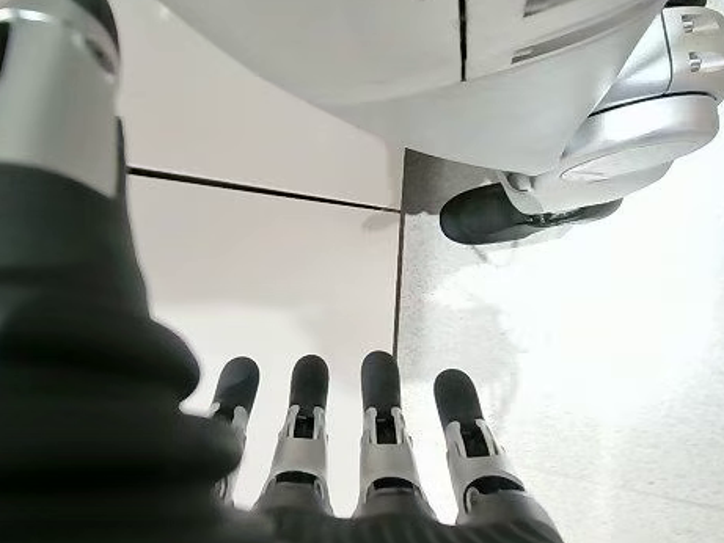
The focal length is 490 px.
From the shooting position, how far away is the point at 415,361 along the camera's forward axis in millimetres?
642

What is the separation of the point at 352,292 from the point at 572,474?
0.38 m

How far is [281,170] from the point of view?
0.953ft

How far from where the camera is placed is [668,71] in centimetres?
23.4

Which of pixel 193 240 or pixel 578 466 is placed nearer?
pixel 193 240

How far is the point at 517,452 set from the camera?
2.029 ft

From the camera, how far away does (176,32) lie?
0.668 feet

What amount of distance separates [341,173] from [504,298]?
0.31 metres

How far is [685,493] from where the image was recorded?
0.57 meters

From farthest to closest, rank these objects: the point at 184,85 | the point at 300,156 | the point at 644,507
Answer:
the point at 644,507, the point at 300,156, the point at 184,85

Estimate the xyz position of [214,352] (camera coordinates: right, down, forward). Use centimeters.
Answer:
(-7.6, 4.2, 24.7)

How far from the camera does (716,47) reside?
0.23m

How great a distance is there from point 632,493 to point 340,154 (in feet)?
1.68

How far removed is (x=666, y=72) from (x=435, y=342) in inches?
17.19

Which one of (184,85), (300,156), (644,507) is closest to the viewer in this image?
(184,85)

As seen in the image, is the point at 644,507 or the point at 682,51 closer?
the point at 682,51

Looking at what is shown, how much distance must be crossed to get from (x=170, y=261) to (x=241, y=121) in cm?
8.6

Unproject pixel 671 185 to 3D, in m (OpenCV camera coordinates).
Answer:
(0.313, -0.087, 0.534)

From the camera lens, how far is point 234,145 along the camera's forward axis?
0.808 ft

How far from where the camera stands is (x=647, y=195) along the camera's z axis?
541 millimetres

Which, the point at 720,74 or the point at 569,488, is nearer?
the point at 720,74

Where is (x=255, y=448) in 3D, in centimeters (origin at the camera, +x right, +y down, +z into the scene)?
(-6.3, 10.5, 28.8)

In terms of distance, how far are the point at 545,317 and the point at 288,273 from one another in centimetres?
38.1
